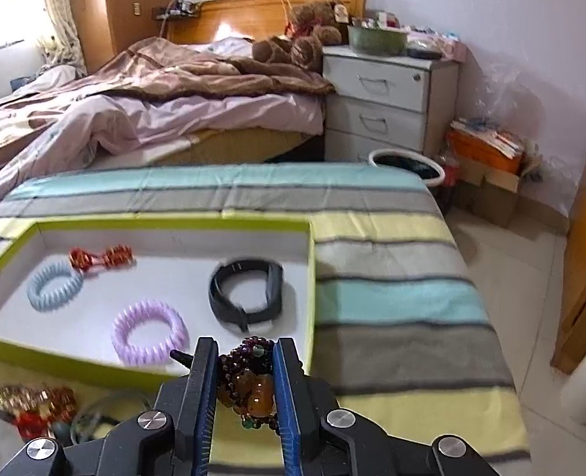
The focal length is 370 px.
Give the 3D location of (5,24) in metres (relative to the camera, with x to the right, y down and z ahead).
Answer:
(-2.097, -1.710, 1.774)

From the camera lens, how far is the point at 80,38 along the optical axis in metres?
2.159

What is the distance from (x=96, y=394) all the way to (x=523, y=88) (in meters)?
1.599

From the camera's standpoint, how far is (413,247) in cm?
31.9

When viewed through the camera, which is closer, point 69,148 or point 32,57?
point 69,148

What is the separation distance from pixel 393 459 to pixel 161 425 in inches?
2.03

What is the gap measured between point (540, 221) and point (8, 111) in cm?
259.3

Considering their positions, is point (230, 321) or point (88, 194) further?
point (88, 194)

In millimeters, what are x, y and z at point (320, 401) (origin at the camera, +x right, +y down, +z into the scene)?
(8, 42, 87)

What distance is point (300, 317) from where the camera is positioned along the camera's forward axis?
0.252 metres

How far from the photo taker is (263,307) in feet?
0.774

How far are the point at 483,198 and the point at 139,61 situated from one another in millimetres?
1865

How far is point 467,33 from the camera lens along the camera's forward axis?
1208mm

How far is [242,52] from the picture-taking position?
159.2 cm

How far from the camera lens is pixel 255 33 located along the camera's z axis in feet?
5.828

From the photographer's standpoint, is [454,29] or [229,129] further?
[454,29]

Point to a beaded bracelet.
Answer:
(246, 386)

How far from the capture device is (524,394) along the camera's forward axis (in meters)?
0.710
